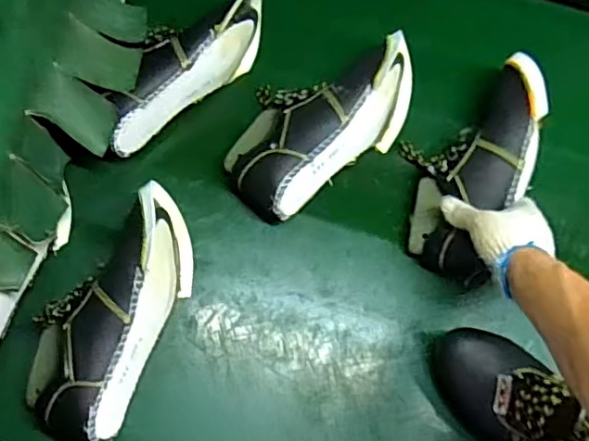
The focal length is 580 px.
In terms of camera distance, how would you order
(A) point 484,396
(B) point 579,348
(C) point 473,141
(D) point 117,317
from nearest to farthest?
1. (B) point 579,348
2. (D) point 117,317
3. (A) point 484,396
4. (C) point 473,141

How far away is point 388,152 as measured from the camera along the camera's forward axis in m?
0.794

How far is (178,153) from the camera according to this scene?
82.1 cm

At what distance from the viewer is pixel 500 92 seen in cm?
77.0

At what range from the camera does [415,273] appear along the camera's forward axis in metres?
0.752

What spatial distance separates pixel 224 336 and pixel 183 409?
0.320ft

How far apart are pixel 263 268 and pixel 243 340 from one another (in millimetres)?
94

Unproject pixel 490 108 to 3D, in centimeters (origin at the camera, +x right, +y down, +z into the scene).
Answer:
(23.9, -13.8, 76.9)

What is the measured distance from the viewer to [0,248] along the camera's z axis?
1.985ft

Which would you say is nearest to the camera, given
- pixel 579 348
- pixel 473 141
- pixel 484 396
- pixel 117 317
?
pixel 579 348

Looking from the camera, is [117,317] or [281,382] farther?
[281,382]

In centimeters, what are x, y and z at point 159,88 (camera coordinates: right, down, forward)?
(-16.3, -15.9, 69.5)

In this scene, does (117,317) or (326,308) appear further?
(326,308)

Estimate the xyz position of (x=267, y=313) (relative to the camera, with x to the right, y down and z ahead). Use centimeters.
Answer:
(-3.4, 11.4, 70.9)

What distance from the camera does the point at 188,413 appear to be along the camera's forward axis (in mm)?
655

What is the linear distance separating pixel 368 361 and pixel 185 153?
0.380 meters

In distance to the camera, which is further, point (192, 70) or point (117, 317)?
point (192, 70)

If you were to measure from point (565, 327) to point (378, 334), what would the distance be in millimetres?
265

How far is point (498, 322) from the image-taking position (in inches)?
28.65

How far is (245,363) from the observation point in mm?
685

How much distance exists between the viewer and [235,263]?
28.46 inches

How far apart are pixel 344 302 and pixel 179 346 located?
0.683 ft
